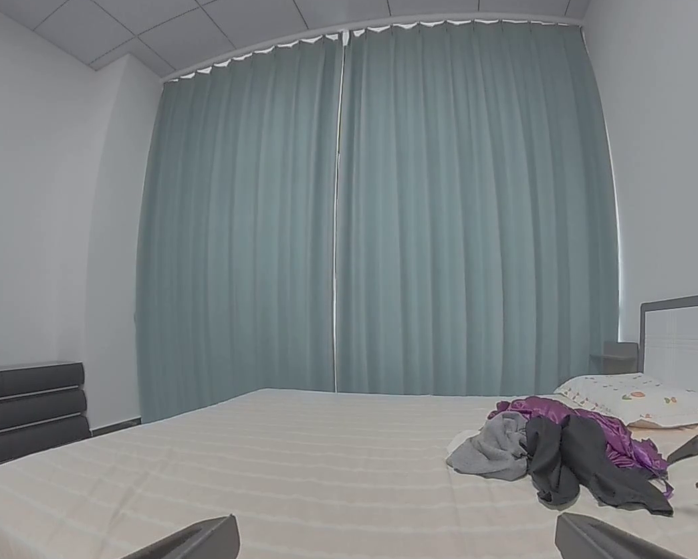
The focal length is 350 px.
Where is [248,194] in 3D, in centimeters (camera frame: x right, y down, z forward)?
(-68.1, -58.1, 236.7)

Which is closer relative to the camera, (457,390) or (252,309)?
(457,390)

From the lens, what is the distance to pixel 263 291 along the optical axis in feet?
7.323

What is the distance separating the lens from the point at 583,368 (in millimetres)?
1678

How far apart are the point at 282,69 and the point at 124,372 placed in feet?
8.186

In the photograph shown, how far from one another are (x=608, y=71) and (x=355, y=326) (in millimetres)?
2226

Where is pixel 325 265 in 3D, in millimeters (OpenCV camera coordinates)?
(-144, -85, 2136)

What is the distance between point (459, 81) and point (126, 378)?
309.4 cm

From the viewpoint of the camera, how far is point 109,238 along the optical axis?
7.664 feet

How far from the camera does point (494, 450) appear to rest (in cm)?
60.0

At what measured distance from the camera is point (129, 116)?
2495 millimetres

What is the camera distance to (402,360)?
1.931 metres

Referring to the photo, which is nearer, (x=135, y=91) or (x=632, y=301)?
(x=632, y=301)

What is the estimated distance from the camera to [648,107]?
1281mm

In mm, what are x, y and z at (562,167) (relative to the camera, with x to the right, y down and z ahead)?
(1238, -724, 1840)

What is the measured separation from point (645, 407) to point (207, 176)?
282.2cm

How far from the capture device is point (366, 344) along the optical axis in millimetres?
1999

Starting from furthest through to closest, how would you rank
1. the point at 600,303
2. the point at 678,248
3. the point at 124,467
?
the point at 600,303 > the point at 678,248 > the point at 124,467

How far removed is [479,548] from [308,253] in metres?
1.945

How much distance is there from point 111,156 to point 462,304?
267.2cm

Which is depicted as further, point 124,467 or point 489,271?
point 489,271

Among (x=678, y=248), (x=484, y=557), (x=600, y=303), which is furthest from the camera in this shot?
(x=600, y=303)

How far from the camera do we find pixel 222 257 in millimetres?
2354
